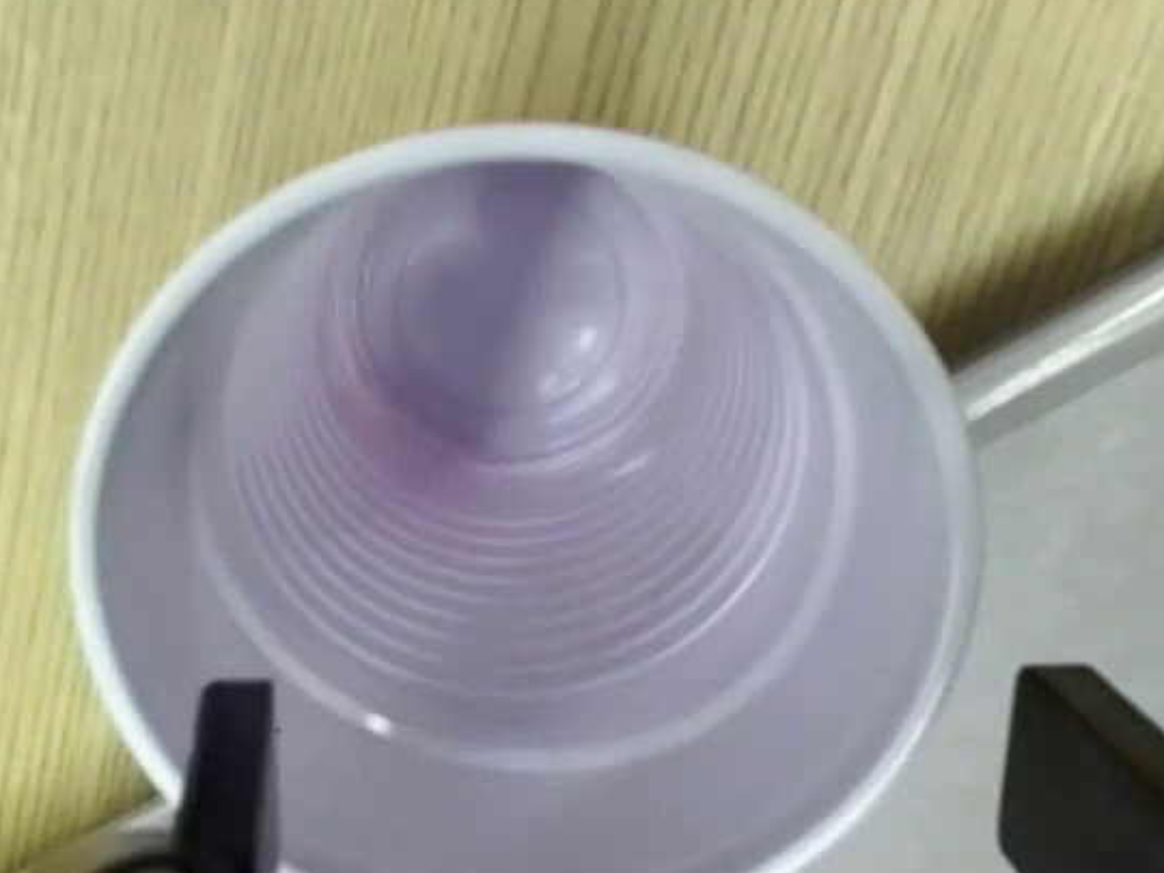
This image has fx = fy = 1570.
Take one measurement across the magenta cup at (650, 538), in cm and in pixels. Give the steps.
Physical size ≈ 9.2 cm
Edges: (72, 538), (977, 538)
Size in the image = 977 − 72 = 905 px
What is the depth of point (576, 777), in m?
0.198
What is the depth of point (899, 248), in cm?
26.0
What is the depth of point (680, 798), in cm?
18.8
